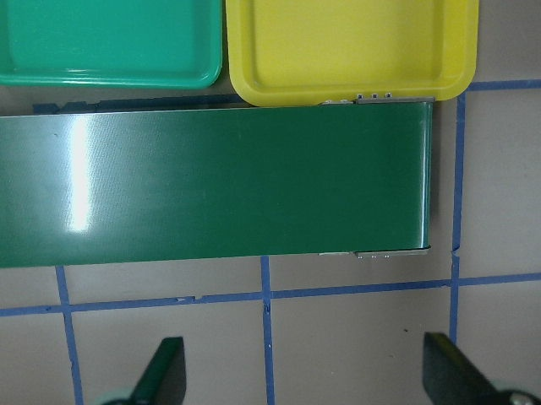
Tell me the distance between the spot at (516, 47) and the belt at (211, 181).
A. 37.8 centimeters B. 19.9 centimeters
A
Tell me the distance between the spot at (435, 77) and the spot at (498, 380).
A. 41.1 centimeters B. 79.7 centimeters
A
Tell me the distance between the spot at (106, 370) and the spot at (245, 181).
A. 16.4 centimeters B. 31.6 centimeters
B
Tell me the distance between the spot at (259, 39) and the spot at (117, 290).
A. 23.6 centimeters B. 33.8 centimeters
B
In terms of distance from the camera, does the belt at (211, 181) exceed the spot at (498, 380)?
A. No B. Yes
A
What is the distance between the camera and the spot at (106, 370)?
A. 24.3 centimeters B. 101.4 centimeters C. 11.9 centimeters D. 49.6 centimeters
D
